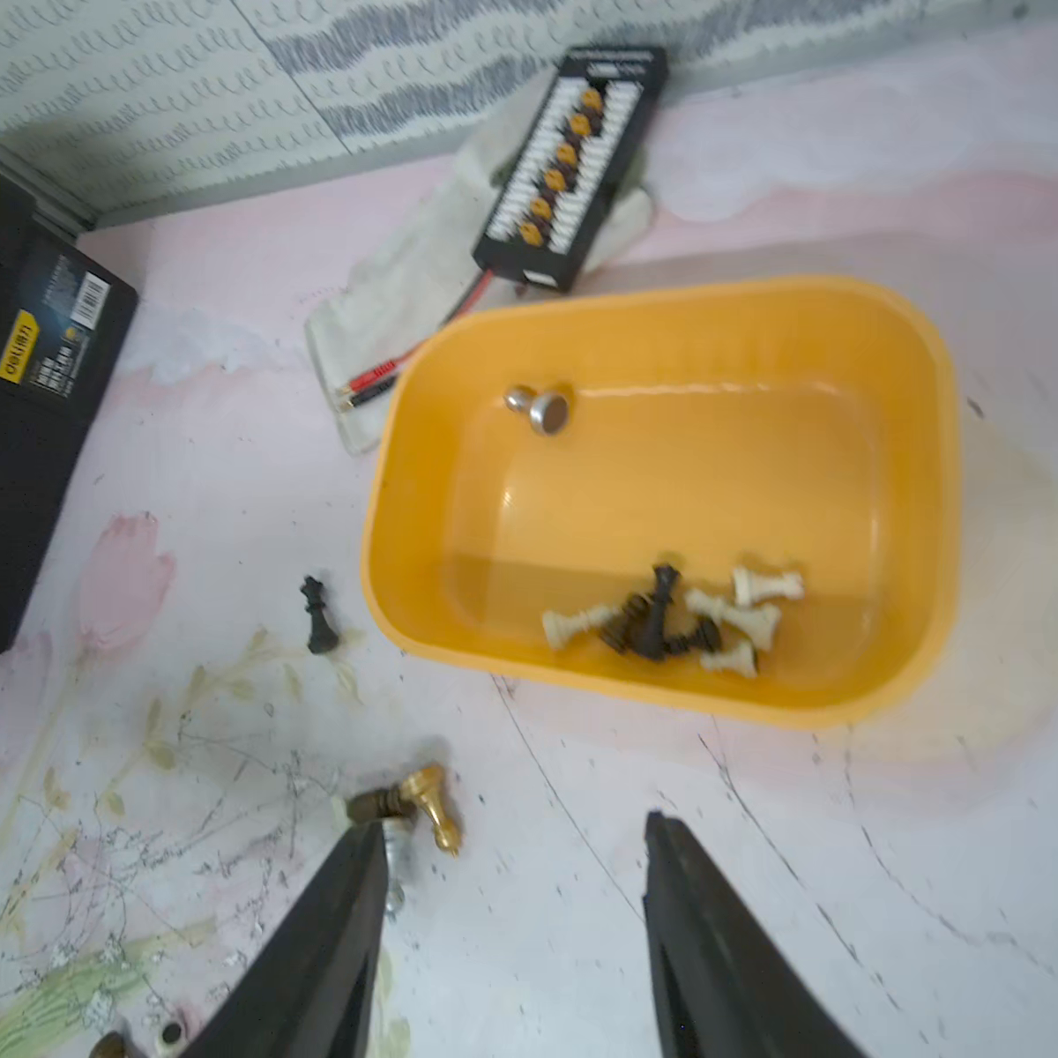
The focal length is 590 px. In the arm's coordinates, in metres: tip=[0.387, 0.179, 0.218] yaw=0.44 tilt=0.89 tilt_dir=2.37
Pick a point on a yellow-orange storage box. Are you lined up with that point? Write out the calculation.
Yellow-orange storage box: pixel (392, 549)
Where the gripper would land, going straight down: (684, 787)
Error right in the image ≈ -0.130 m
Error up in the image ≈ 0.106 m
Image right, in the arm's axes = (cos(yaw), sin(yaw)) = (cos(0.44), sin(0.44)) = (0.905, 0.426)
Image up, in the arm's axes = (-sin(yaw), cos(yaw)) = (-0.426, 0.905)
Move = error right × image right + error up × image up = -0.130 × (0.905, 0.426) + 0.106 × (-0.426, 0.905) = (-0.163, 0.041) m
Goal = tip + move = (0.387, 0.179) + (-0.163, 0.041) = (0.224, 0.220) m
Length of the move = √((-0.163)² + 0.041²) = 0.168 m
Lined up (within 0.02 m)? 0.168 ≥ 0.02, so no
